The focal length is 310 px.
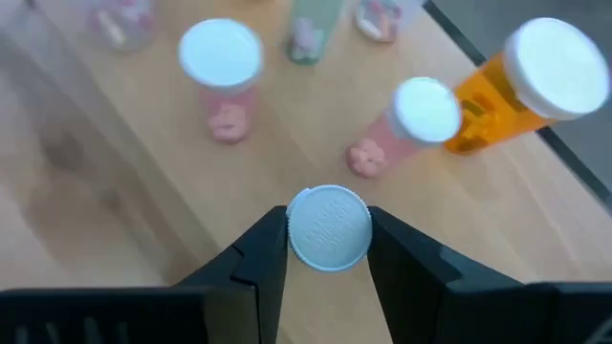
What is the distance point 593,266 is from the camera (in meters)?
0.185

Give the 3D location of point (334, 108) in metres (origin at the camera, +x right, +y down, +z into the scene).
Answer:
(0.017, -0.036, 0.177)

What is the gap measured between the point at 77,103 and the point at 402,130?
0.196 metres

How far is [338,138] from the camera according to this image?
0.172 metres

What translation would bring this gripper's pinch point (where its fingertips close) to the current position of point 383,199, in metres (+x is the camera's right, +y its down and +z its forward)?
(0.032, -0.004, 0.059)

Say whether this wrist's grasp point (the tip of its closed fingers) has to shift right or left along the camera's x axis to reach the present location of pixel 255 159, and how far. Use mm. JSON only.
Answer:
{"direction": "left", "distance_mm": 36}

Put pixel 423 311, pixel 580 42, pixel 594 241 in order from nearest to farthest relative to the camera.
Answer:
pixel 423 311 < pixel 580 42 < pixel 594 241

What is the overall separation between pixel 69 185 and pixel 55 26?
8.6cm

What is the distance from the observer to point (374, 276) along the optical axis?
9.8 centimetres

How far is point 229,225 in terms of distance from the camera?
0.149m

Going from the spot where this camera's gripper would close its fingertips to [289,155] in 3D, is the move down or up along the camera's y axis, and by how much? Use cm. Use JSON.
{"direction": "up", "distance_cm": 2.7}

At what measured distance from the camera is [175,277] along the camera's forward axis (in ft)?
0.586

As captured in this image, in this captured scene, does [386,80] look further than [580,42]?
Yes

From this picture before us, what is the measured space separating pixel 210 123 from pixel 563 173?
0.218 m

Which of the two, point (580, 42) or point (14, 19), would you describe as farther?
point (14, 19)

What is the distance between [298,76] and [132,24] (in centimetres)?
8.7

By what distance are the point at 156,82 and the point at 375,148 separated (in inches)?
4.57

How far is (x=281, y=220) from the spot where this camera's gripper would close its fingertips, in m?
0.025

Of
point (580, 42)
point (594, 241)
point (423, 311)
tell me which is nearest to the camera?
point (423, 311)

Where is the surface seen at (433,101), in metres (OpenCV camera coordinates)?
(0.047, -0.026, 0.114)

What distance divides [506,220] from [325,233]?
142 mm

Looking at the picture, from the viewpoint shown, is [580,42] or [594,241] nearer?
[580,42]

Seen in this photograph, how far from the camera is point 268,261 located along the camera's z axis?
0.068 meters

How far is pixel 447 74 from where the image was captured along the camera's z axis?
201mm

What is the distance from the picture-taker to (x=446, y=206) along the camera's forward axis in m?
0.175

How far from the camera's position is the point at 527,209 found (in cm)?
18.6

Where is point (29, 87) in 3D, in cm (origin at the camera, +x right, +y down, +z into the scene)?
(-16.9, -5.2, 18.9)
